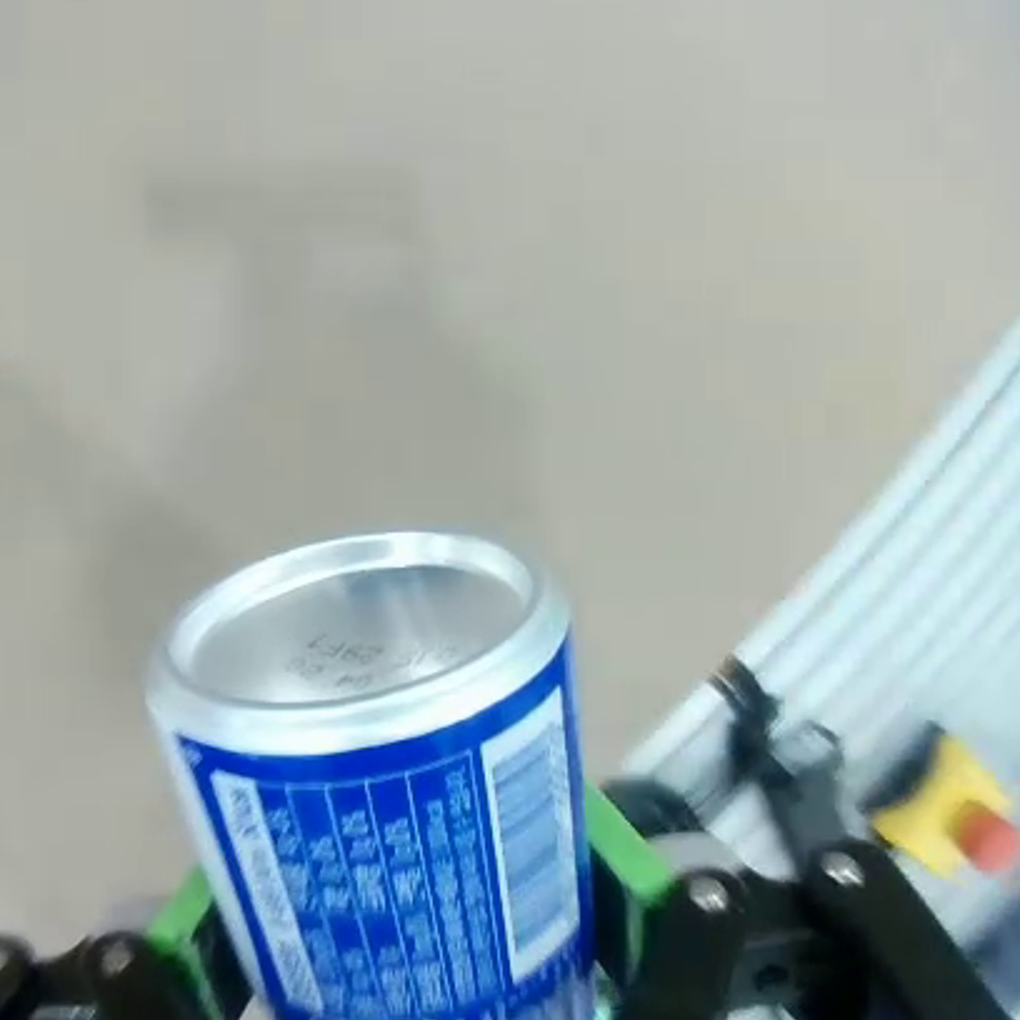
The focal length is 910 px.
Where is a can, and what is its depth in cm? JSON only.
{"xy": [388, 833], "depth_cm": 9.4}
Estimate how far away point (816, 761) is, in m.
0.490
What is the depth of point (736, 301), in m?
0.297
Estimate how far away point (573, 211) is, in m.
0.282
